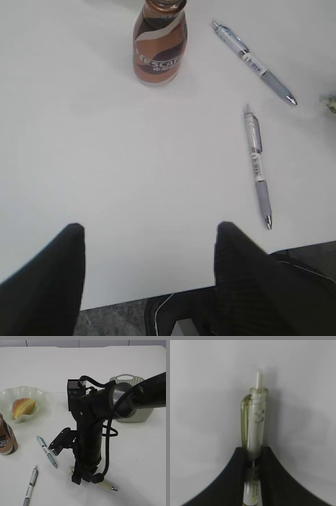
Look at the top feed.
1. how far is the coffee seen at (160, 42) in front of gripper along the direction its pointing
approximately 251 millimetres
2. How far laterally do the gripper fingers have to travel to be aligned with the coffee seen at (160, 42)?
right: 11 millimetres
